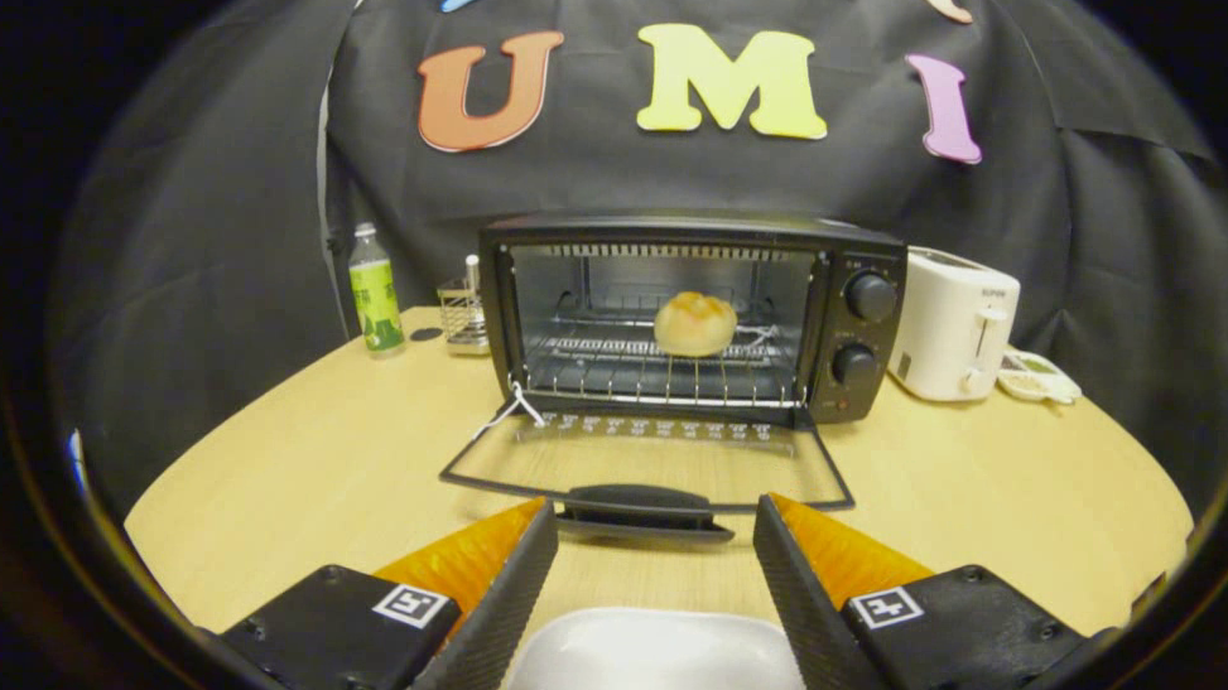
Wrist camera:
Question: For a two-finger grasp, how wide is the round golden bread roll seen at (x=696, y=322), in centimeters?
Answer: 6.6 cm

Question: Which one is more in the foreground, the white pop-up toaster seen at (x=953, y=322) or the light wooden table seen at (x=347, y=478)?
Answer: The light wooden table

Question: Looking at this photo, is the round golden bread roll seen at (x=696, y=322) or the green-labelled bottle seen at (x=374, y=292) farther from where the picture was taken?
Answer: The green-labelled bottle

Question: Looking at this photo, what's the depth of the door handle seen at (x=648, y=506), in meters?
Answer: 0.217 m

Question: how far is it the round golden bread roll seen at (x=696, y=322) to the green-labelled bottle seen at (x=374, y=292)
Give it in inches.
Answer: 16.6 in

